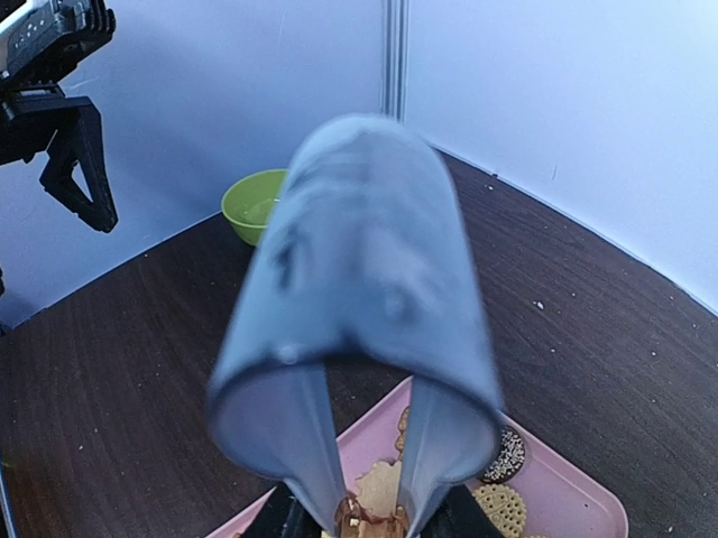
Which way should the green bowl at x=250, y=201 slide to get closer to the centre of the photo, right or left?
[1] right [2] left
1
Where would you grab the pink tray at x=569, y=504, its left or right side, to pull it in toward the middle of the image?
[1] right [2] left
2
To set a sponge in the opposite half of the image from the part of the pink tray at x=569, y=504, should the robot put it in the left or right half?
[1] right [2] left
2
